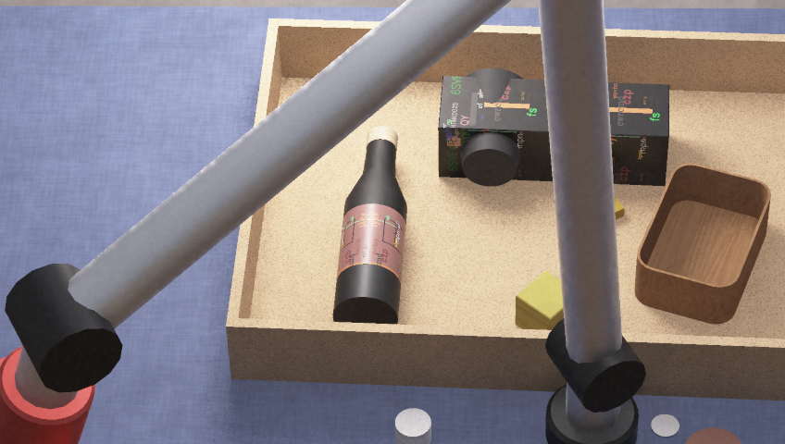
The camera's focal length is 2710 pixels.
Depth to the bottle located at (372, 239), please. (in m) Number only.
2.50

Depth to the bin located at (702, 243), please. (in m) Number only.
2.57

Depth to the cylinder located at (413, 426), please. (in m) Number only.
2.41

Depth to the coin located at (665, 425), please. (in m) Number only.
2.43

